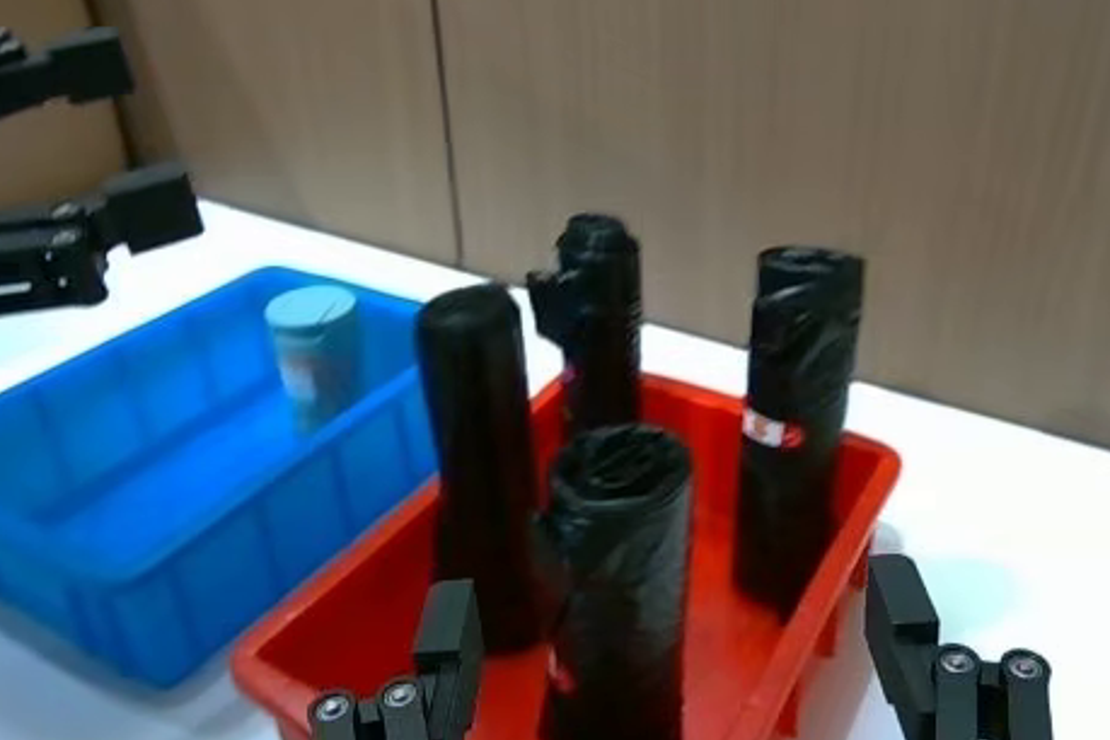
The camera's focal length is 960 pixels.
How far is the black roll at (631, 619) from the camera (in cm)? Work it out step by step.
Physical span ≈ 4.0 cm
Edges: (552, 619), (683, 619)
Span in pixels = 683 − 552 = 131 px
Distance from the camera = focal length × physical span ÷ span in pixels = 960 × 4.0 ÷ 131 = 29.3 cm
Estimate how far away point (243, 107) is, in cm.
80.3
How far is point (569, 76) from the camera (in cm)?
63.1
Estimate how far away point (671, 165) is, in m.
0.620
